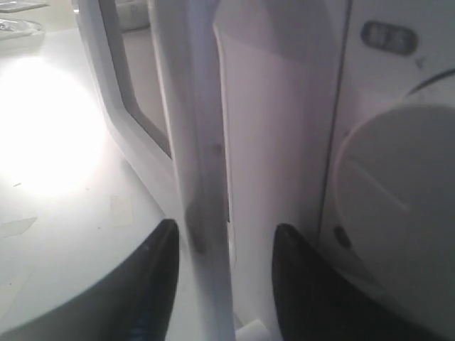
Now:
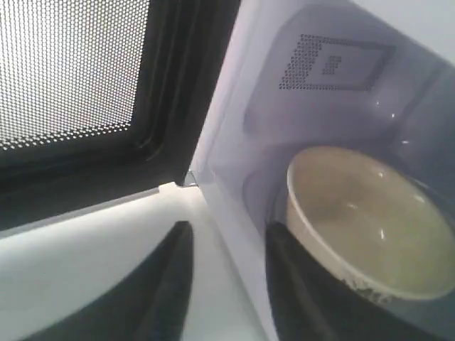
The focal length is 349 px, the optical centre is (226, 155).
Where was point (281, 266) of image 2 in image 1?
on the gripper
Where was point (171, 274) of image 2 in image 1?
on the gripper
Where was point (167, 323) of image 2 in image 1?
on the gripper
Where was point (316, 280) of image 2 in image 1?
on the gripper
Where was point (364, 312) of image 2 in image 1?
on the gripper
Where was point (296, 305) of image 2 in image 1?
on the gripper
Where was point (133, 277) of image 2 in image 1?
on the gripper
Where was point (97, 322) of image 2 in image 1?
on the gripper
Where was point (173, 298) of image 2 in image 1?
on the gripper
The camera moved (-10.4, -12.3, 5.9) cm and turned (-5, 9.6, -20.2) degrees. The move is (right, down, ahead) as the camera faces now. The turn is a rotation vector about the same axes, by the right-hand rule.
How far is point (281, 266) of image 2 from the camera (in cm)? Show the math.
Same point in image 1: it moves with the camera, so can't triangulate
Depth ≈ 8.9 cm
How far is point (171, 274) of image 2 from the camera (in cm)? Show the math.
Same point in image 1: it moves with the camera, so can't triangulate
Depth ≈ 8.2 cm
